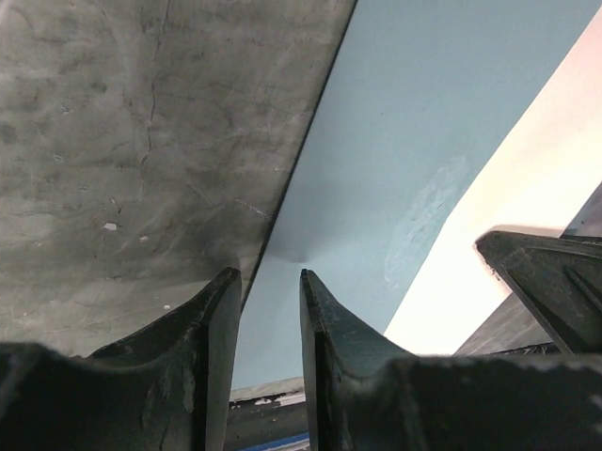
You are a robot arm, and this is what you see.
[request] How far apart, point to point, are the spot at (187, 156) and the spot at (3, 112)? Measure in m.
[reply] Around 0.044 m.
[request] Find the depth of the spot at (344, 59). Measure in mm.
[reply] 115 mm.
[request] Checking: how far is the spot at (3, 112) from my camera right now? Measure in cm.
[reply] It's roughly 8.7 cm from the lens.
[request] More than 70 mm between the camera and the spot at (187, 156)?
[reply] yes
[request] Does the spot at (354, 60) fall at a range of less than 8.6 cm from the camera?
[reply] no
